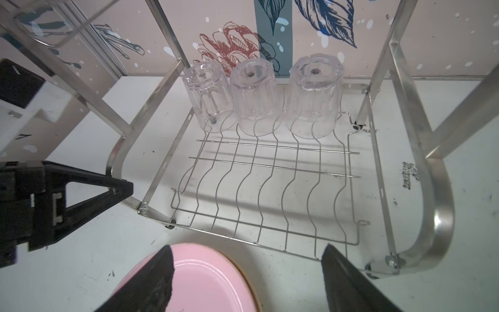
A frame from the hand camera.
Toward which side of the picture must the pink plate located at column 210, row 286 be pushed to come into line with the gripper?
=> right
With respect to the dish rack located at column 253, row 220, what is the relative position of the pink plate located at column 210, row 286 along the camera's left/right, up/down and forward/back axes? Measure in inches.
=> left by 2.3; down by 2.4; back by 2.2
